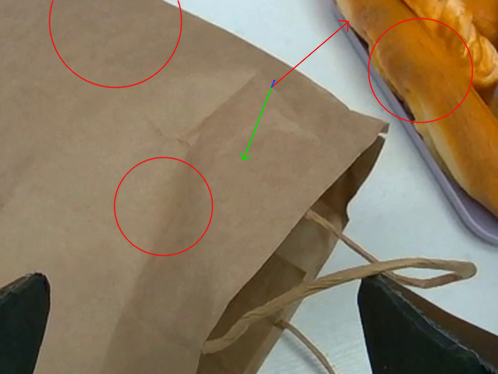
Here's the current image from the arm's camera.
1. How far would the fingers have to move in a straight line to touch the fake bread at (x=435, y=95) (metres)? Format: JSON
{"value_m": 0.325}
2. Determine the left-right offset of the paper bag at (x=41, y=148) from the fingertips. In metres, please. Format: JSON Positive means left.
{"left_m": 0.091}
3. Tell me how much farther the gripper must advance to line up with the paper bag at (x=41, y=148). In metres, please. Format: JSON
{"value_m": 0.114}
